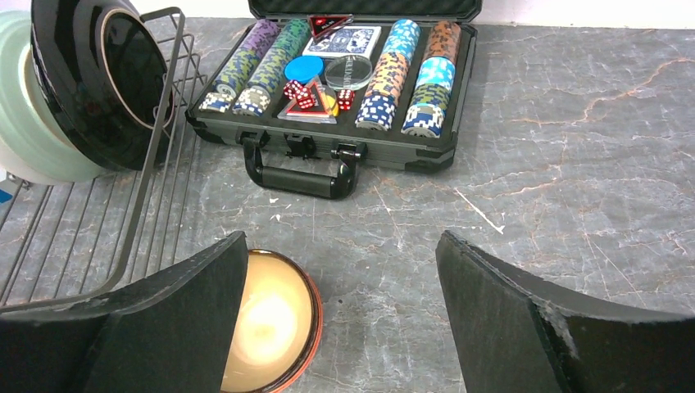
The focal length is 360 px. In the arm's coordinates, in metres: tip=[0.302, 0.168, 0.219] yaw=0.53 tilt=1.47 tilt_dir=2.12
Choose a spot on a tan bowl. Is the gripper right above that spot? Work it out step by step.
Tan bowl: at (276, 339)
Where the gripper would land: (387, 339)
Error right in the picture ≈ -0.095 m
Error up in the picture ≈ -0.002 m
Picture right, in the arm's axes = (cos(yaw), sin(yaw)) = (cos(0.53), sin(0.53)) = (0.863, 0.506)
Picture up, in the arm's axes = (-sin(yaw), cos(yaw)) = (-0.506, 0.863)
Move = error right × picture right + error up × picture up = -0.095 × (0.863, 0.506) + (-0.002) × (-0.506, 0.863) = (-0.081, -0.050) m
New position = tip + move = (0.302, 0.168) + (-0.081, -0.050) = (0.221, 0.118) m
Distance to move = √((-0.081)² + (-0.050)²) = 0.095 m
Lined up (within 0.02 m)? 0.095 ≥ 0.02, so no
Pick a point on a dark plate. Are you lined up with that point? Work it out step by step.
Dark plate: at (100, 65)
Where the gripper would land: (387, 339)
Error right in the picture ≈ -0.252 m
Error up in the picture ≈ 0.231 m
Picture right, in the arm's axes = (cos(yaw), sin(yaw)) = (cos(0.53), sin(0.53)) = (0.863, 0.506)
Picture up, in the arm's axes = (-sin(yaw), cos(yaw)) = (-0.506, 0.863)
Move = error right × picture right + error up × picture up = -0.252 × (0.863, 0.506) + 0.231 × (-0.506, 0.863) = (-0.334, 0.072) m
New position = tip + move = (0.302, 0.168) + (-0.334, 0.072) = (-0.032, 0.240) m
Distance to move = √((-0.334)² + 0.072²) = 0.342 m
Lined up (within 0.02 m)? 0.342 ≥ 0.02, so no
